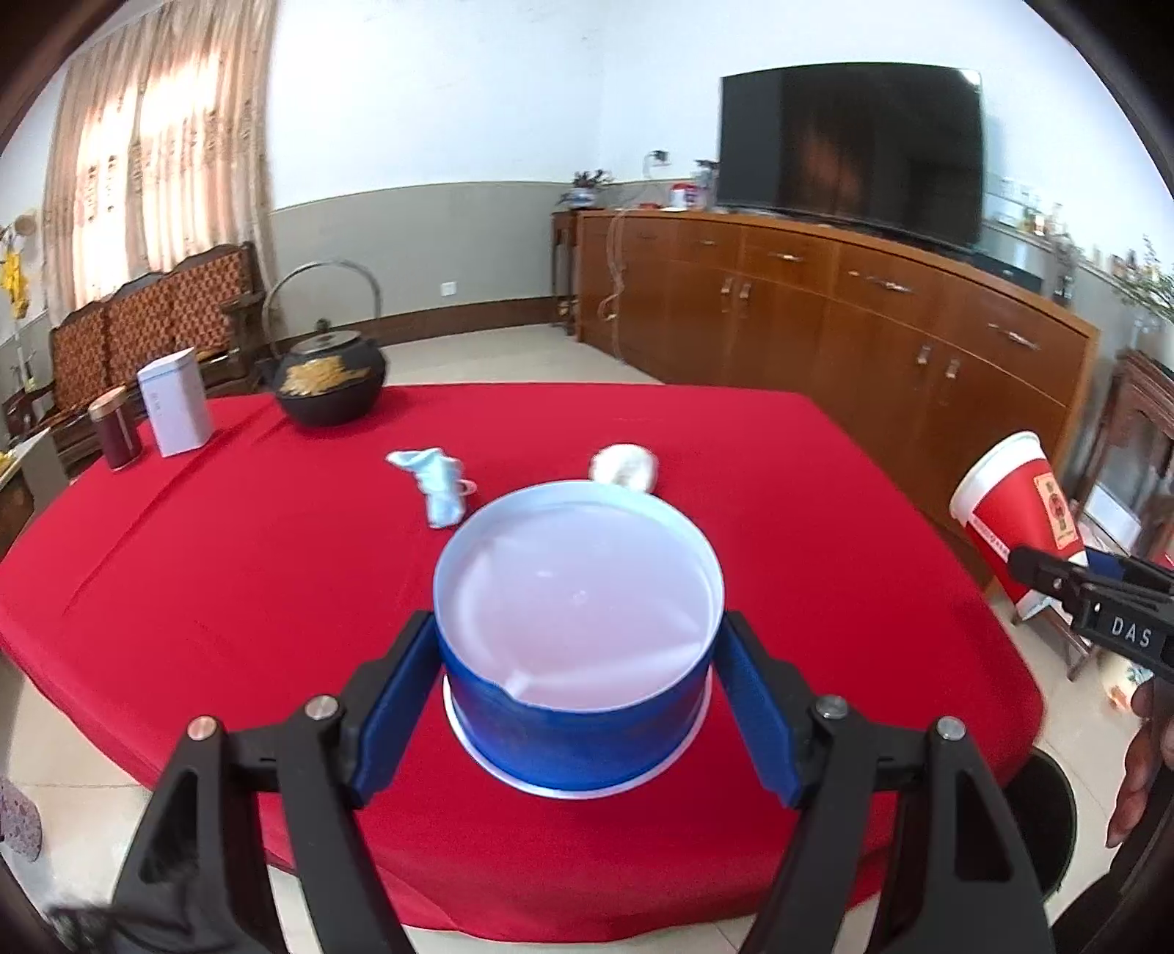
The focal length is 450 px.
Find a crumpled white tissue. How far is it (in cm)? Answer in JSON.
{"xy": [624, 464], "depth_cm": 32.8}
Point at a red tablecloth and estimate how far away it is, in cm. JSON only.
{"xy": [220, 558], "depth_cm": 27.1}
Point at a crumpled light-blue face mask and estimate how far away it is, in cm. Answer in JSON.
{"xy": [436, 477], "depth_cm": 29.3}
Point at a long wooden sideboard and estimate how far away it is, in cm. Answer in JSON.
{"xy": [844, 323], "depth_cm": 102.7}
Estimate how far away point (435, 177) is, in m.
1.977
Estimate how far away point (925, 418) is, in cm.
88.3
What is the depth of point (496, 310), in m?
2.603
